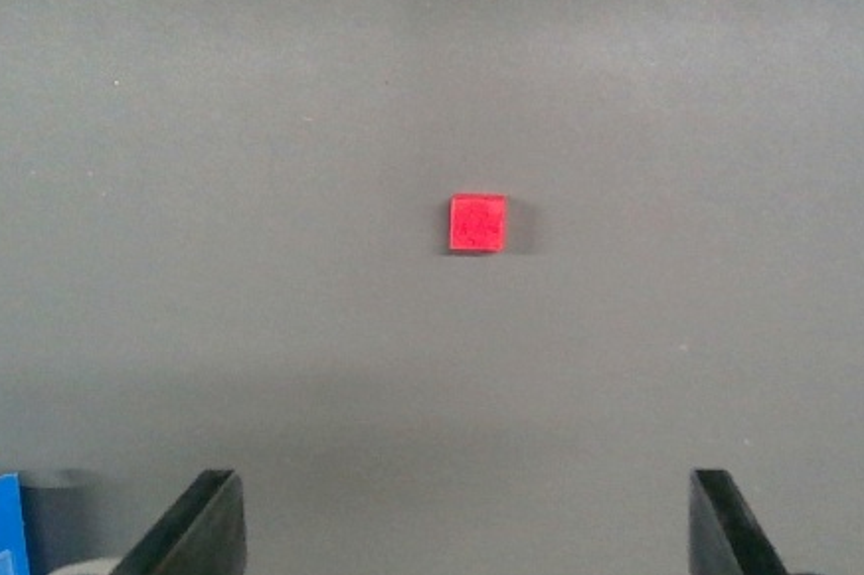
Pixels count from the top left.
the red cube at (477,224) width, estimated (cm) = 4
